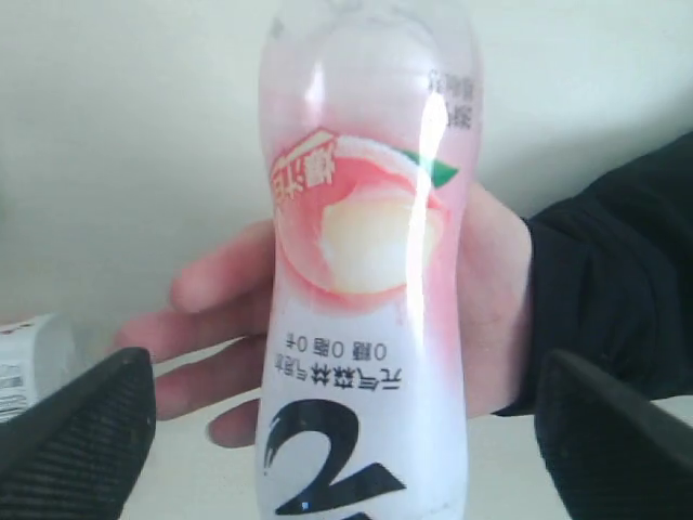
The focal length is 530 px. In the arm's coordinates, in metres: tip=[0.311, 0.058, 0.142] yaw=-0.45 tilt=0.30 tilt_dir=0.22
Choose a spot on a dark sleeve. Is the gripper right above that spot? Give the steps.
Dark sleeve: at (617, 282)
Spot straight below the gripper: (351, 390)
Error right in the image ≈ 0.111 m
Error up in the image ≈ 0.008 m
Image right, in the arm's axes = (cos(yaw), sin(yaw)) = (cos(-0.45), sin(-0.45)) = (0.900, -0.435)
Image up, in the arm's axes = (-sin(yaw), cos(yaw)) = (0.435, 0.900)
Move = error right × image right + error up × image up = 0.111 × (0.900, -0.435) + 0.008 × (0.435, 0.900) = (0.103, -0.041) m
Target = tip + move = (0.311, 0.058) + (0.103, -0.041) = (0.414, 0.017) m
Distance to move = √(0.103² + (-0.041)²) = 0.111 m
Lined up (within 0.02 m)? 0.111 ≥ 0.02, so no
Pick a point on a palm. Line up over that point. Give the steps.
Palm: at (218, 294)
Spot straight below the gripper: (351, 390)
Error right in the image ≈ -0.028 m
Error up in the image ≈ 0.009 m
Image right, in the arm's axes = (cos(yaw), sin(yaw)) = (cos(-0.45), sin(-0.45)) = (0.900, -0.435)
Image up, in the arm's axes = (-sin(yaw), cos(yaw)) = (0.435, 0.900)
Move = error right × image right + error up × image up = -0.028 × (0.900, -0.435) + 0.009 × (0.435, 0.900) = (-0.021, 0.020) m
Target = tip + move = (0.311, 0.058) + (-0.021, 0.020) = (0.290, 0.078) m
Distance to move = √((-0.021)² + 0.020²) = 0.029 m
Lined up already (within 0.02 m)? 0.029 ≥ 0.02, so no
